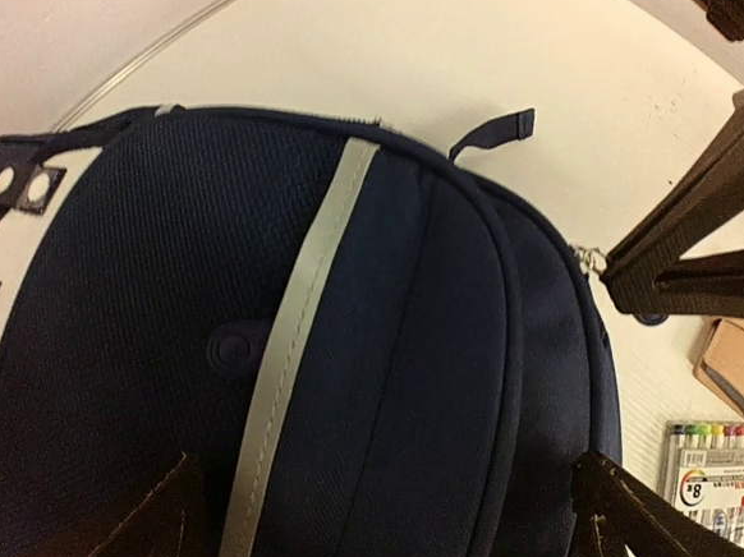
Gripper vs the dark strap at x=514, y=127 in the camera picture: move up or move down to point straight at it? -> up
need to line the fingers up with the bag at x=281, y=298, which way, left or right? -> left
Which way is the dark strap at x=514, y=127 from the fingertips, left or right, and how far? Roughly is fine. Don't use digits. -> nine centimetres right
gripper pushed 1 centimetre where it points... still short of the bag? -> yes
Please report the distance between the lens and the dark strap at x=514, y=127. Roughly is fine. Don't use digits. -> thirty-two centimetres
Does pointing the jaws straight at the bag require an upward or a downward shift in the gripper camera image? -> up
